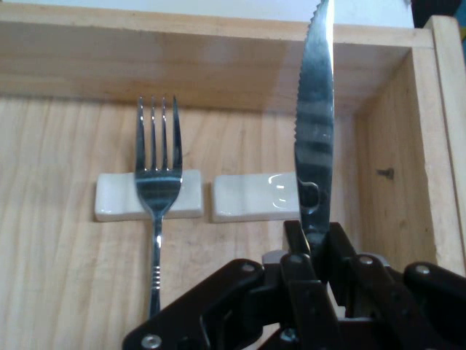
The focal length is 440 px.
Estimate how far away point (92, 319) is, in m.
0.30
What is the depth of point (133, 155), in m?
0.34
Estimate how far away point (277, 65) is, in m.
0.31
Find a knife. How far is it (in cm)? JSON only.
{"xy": [314, 139], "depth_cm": 16.4}
